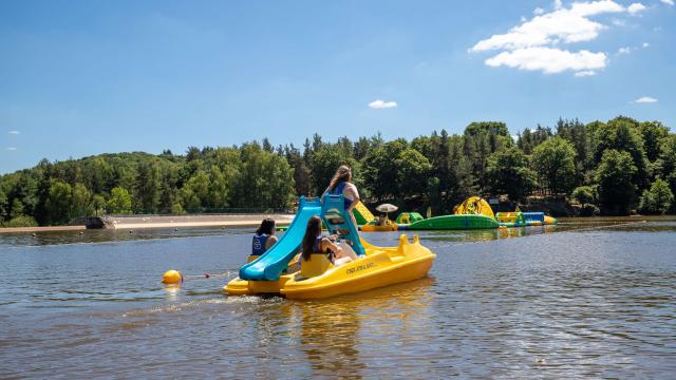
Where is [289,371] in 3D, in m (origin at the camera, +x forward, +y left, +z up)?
(8.82, 0.70, -2.65)

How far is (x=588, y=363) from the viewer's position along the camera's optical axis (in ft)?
29.4

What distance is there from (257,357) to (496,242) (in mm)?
31247

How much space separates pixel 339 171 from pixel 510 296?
19.9 feet

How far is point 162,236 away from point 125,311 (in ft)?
152

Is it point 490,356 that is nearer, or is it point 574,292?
point 490,356

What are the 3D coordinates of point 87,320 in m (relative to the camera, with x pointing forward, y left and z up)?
(13.02, 5.41, -2.81)

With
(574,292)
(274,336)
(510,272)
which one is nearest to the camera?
(274,336)

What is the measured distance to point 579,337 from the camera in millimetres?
10727

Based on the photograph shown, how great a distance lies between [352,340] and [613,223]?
6776 cm

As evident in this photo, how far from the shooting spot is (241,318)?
12.9m

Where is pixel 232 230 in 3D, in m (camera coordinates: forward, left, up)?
(75.50, 13.14, -5.09)

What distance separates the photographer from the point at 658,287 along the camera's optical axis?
54.6 feet

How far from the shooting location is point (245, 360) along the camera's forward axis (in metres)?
9.45

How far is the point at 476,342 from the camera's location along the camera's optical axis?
411 inches

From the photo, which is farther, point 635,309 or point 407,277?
point 407,277

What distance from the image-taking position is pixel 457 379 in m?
8.24

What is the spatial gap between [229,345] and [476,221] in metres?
52.0

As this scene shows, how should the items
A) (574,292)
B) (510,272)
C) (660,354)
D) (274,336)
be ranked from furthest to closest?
1. (510,272)
2. (574,292)
3. (274,336)
4. (660,354)

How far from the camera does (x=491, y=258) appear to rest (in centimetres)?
2717

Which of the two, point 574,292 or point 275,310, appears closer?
point 275,310

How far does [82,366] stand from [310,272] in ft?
23.5

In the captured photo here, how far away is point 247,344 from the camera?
10.5 m
